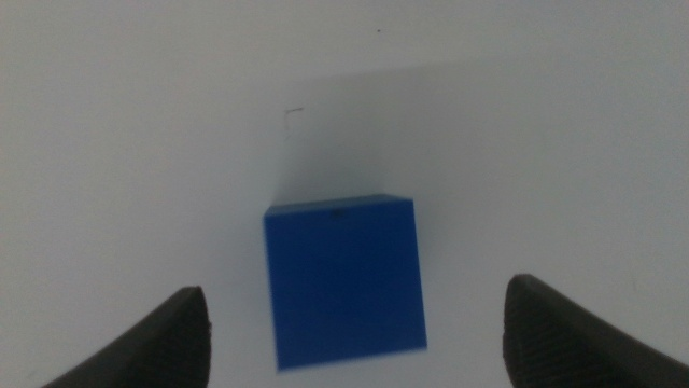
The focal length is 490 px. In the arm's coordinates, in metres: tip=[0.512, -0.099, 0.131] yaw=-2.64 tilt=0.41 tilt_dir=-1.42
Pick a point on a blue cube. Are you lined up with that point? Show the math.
Blue cube: pixel (340, 241)
Spot straight below the gripper: (337, 288)
Offset right in the picture ≈ 0.001 m
Offset up in the picture ≈ 0.015 m
Picture right, in the arm's axes = (cos(yaw), sin(yaw)) = (cos(-2.64), sin(-2.64)) = (-0.877, -0.481)
Picture up, in the arm's axes = (-sin(yaw), cos(yaw)) = (0.481, -0.877)
Move = offset right · picture right + offset up · picture up = 0.001 · (-0.877, -0.481) + 0.015 · (0.481, -0.877) = (0.006, -0.014) m
Target = tip + move = (0.512, -0.099) + (0.006, -0.014) = (0.518, -0.113) m
Length of the move = √(0.006² + (-0.014)²) = 0.015 m
Lined up (within 0.02 m)? 0.015 < 0.02, so yes
